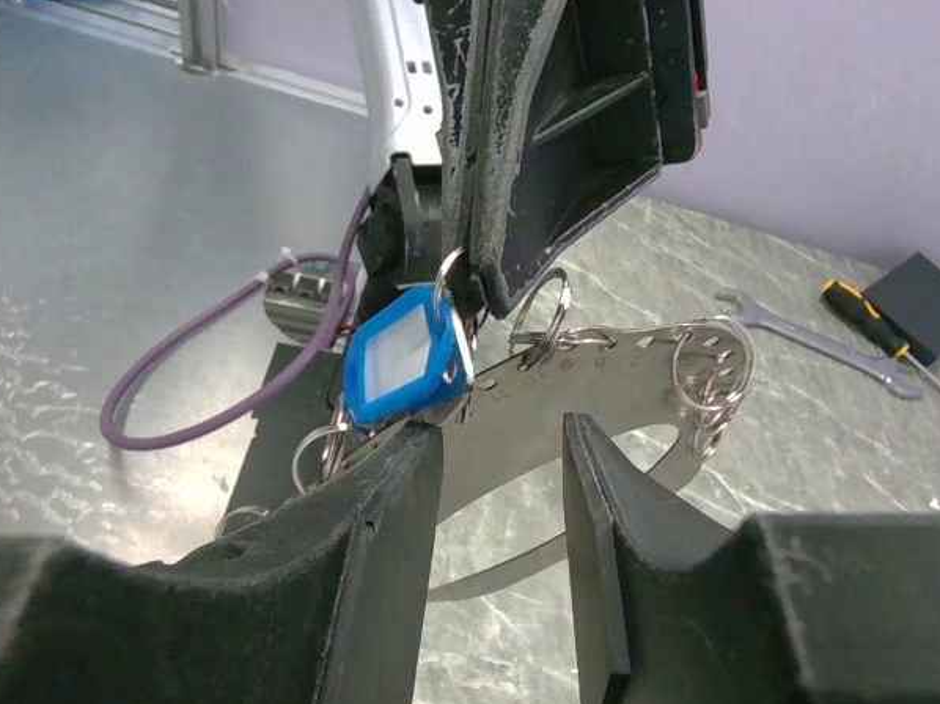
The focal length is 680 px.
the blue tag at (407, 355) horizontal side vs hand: left
